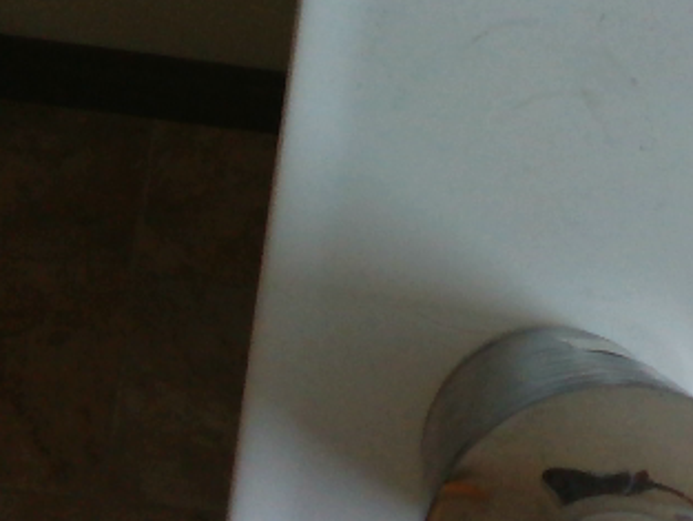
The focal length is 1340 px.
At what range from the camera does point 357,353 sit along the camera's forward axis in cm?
33.7

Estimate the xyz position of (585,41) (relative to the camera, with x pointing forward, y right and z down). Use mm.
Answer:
(334, 61, -55)

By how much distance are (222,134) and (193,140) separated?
25 mm

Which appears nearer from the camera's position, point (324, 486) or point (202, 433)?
point (324, 486)

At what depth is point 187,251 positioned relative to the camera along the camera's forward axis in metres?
1.13

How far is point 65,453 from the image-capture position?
114.6 centimetres

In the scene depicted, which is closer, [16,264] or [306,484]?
[306,484]

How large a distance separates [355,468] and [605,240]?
84mm

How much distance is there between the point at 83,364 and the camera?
1.14 meters

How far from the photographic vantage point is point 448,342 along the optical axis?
33.7cm

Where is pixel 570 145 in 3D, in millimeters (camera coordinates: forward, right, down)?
(336, 57, -29)

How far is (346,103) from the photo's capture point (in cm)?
33.5

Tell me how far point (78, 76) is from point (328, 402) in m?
0.82

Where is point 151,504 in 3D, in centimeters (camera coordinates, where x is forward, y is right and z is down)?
(114.6, -16.0, 20.0)

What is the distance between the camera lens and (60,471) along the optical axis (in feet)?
3.76

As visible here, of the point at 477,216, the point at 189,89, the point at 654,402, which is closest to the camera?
the point at 654,402

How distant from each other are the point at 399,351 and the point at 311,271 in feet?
0.10

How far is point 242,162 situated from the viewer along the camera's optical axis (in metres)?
1.13

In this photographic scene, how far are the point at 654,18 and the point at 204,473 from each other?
0.86 meters

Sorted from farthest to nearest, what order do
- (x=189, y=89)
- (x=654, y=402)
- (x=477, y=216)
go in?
(x=189, y=89) → (x=477, y=216) → (x=654, y=402)

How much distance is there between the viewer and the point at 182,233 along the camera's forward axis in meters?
1.13

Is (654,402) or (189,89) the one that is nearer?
(654,402)

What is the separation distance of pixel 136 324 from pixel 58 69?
22.0 cm
